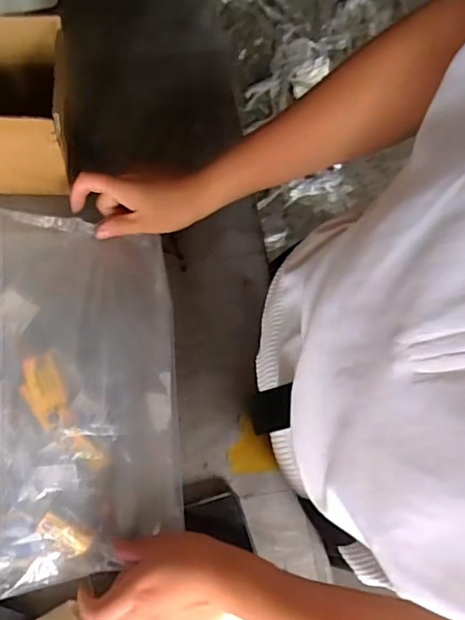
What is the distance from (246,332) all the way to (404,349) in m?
0.320

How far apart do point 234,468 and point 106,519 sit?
0.134 meters

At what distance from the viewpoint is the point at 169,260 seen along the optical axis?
553 mm

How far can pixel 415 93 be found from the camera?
0.416 metres

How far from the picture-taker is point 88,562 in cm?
44.7

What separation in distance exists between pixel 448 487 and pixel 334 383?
0.341ft

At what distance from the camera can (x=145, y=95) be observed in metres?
0.546

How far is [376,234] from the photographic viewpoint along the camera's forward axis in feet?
0.999

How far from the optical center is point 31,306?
501 mm

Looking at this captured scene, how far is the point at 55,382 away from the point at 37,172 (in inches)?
8.16

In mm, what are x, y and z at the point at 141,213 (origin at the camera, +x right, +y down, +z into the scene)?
(-92, -89, 485)

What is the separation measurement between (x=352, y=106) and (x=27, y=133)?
256 millimetres

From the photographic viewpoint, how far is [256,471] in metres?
0.527

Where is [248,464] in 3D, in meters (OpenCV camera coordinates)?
(0.008, 0.156, 0.528)

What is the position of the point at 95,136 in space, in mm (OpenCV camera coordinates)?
(-160, -192, 568)

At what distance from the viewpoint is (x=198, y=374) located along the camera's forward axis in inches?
21.99

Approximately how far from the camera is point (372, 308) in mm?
298

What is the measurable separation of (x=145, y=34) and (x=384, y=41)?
29.7cm
